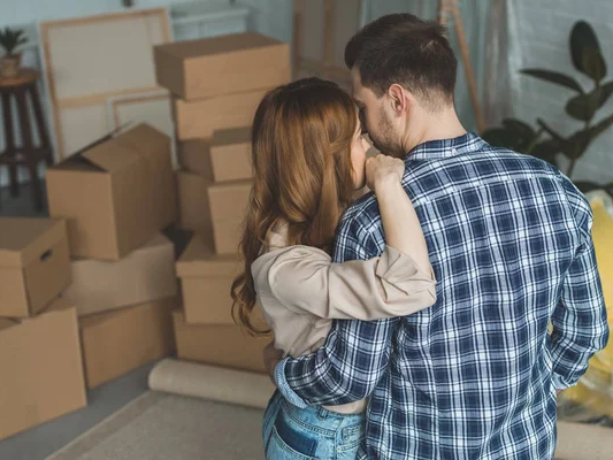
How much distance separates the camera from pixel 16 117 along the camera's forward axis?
5.09 m

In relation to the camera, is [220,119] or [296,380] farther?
[220,119]

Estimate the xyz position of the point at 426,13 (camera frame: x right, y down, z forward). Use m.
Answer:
(0.57, -1.03, 4.09)

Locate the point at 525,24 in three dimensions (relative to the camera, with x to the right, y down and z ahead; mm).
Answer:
(983, -923, 3854)

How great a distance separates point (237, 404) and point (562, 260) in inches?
77.2

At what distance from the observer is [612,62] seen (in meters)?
3.49

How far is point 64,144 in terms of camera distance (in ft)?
16.5

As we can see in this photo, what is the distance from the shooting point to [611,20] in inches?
135

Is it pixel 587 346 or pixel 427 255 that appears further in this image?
pixel 587 346

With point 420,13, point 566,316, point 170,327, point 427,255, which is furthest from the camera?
point 420,13

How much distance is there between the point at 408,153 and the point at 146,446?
6.29 feet

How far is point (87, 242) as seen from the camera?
3183mm

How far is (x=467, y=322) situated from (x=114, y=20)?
4178 mm

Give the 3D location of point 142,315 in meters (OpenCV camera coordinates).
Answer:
(-0.63, 0.33, 3.32)

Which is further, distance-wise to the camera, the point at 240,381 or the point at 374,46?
the point at 240,381

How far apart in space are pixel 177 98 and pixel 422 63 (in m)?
2.06

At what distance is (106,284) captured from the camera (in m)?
3.27

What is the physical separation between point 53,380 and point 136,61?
2.58 metres

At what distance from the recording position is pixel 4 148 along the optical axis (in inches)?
200

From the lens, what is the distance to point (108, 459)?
2844 millimetres

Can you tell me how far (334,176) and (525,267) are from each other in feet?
1.09

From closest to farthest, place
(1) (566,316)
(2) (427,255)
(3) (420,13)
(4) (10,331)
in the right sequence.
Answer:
(2) (427,255) → (1) (566,316) → (4) (10,331) → (3) (420,13)

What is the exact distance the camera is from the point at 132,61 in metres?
5.08
